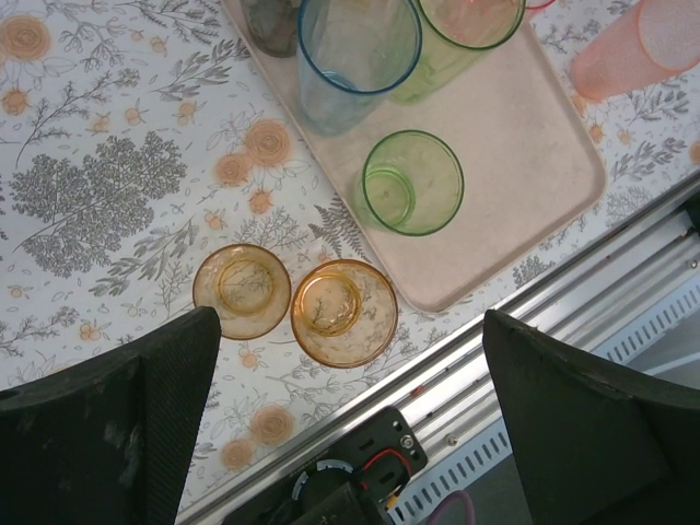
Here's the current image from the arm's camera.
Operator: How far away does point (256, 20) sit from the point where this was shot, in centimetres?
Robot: about 34.3 cm
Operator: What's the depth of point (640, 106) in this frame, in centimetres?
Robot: about 48.4 cm
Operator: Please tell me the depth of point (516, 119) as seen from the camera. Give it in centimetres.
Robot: about 45.0 cm
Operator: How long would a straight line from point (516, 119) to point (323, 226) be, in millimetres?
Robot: about 236 mm
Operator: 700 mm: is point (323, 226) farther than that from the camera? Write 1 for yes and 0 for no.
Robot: 0
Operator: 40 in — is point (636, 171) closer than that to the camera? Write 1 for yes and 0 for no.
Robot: 1
